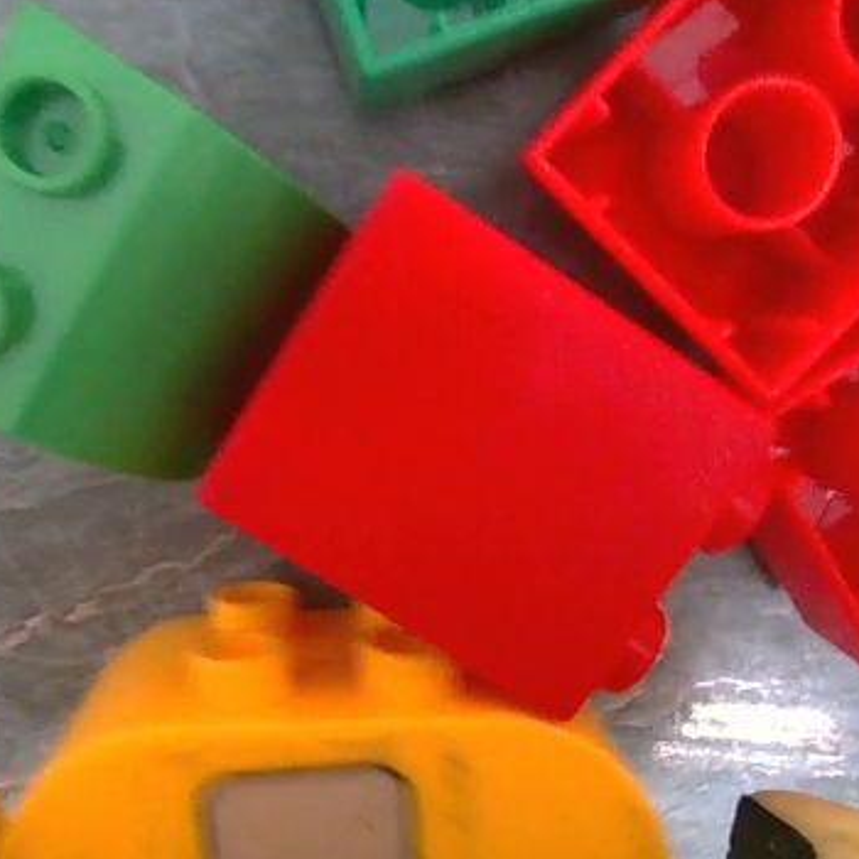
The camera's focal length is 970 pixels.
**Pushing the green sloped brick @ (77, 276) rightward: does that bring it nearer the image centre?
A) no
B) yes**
B

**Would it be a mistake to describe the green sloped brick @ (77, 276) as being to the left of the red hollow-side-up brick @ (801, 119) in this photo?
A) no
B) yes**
A

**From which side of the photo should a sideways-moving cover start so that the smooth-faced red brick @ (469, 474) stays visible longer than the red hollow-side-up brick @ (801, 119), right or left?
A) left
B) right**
B

